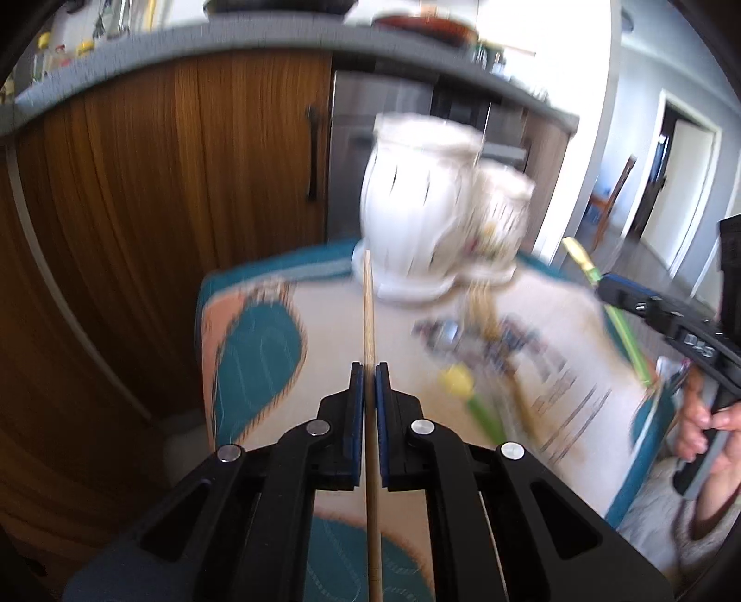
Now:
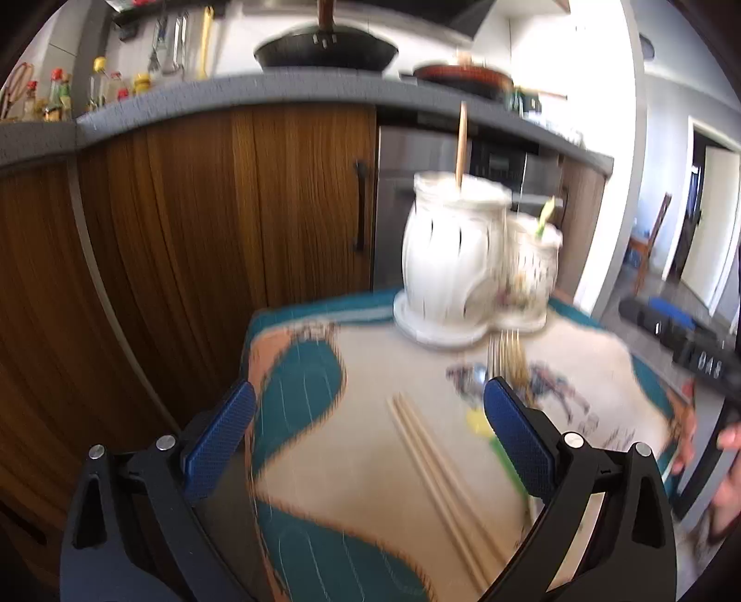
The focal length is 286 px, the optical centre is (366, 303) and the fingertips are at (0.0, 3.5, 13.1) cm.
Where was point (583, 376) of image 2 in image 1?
[556, 329]
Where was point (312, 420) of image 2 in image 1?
[275, 394]
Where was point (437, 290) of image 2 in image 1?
[402, 240]
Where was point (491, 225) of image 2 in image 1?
[461, 171]
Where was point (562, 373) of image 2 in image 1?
[535, 327]
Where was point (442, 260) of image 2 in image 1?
[407, 208]
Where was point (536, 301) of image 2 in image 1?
[505, 252]
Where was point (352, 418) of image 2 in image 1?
[315, 386]
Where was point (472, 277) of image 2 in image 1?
[440, 227]
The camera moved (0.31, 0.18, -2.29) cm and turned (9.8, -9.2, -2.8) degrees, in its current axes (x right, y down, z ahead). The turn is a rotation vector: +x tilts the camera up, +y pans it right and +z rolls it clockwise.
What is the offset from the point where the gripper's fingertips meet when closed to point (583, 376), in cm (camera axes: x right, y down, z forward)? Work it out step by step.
Match in image 1: (556, 329)
Lens distortion: too large to triangulate
Depth ≈ 23.1 cm
Right of the camera ≈ 23.0 cm
Down from the camera ≈ 7.7 cm
From the fingertips = (right, down, depth) - fingertips = (23.0, 7.7, 23.1) - (0.0, 3.5, 13.1) = (23.0, 4.2, 10.0) cm
Between the fingers? no
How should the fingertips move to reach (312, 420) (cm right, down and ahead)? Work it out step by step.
Match in image 1: (275, 394)
Lens distortion: too large to triangulate
Depth ≈ 19.8 cm
Right of the camera ≈ -4.0 cm
Down from the camera ≈ 8.7 cm
From the fingertips = (right, down, depth) - fingertips = (-4.0, 8.7, 19.8) - (0.0, 3.5, 13.1) = (-4.0, 5.2, 6.7) cm
Between the fingers? no
